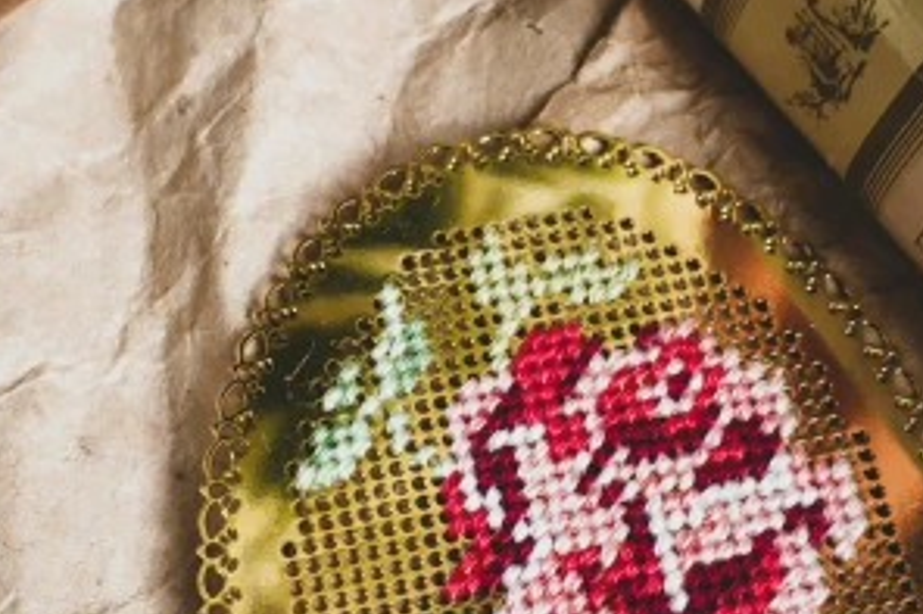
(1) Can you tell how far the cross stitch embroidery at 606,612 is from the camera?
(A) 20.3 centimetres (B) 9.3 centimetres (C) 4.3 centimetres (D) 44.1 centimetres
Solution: A
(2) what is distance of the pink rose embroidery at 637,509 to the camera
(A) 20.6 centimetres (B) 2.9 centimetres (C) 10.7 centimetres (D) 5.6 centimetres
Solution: A
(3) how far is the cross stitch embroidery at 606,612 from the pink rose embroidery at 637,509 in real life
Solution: 0.8 centimetres.
